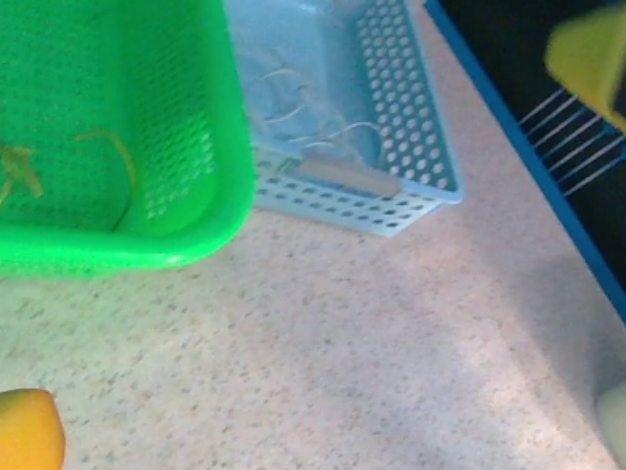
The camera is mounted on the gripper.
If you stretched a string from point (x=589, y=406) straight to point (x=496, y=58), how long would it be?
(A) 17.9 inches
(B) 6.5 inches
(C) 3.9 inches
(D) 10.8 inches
A
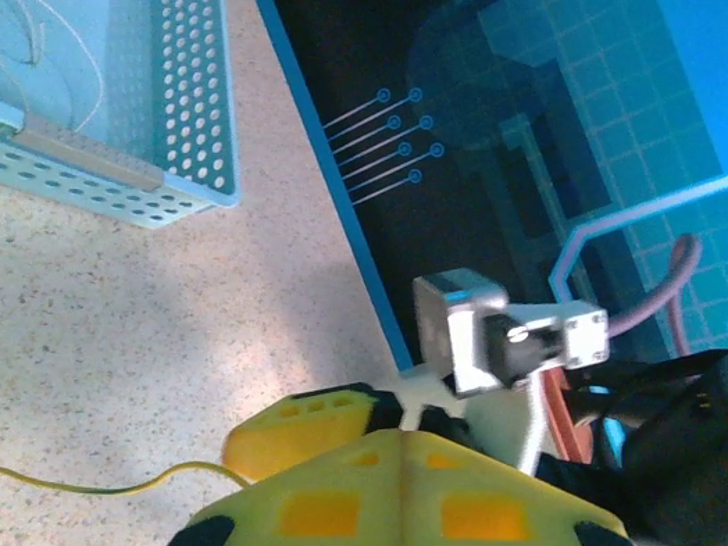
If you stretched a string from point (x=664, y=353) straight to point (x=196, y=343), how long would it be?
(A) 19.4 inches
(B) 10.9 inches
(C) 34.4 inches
A
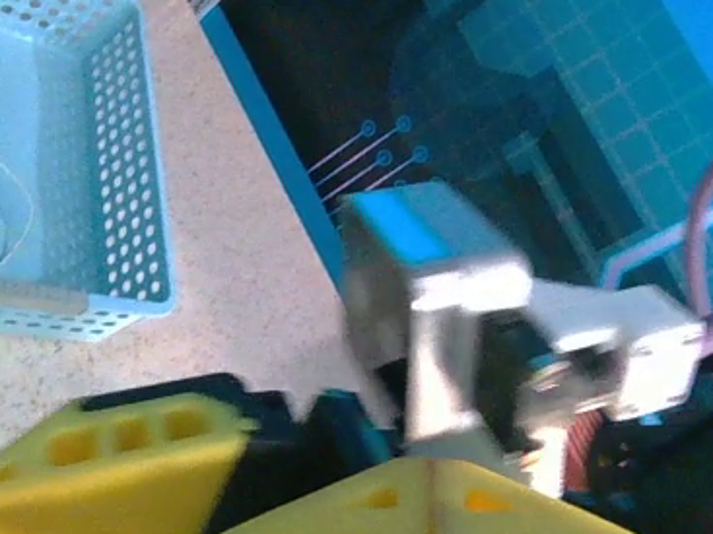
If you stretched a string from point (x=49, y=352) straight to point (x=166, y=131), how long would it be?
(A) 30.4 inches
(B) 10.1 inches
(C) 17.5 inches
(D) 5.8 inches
B
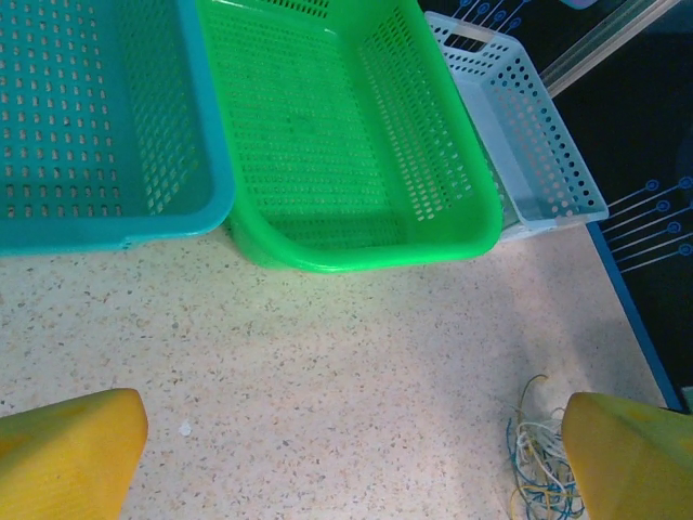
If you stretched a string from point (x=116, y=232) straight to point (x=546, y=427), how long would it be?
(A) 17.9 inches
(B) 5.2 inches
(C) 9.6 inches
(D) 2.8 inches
A
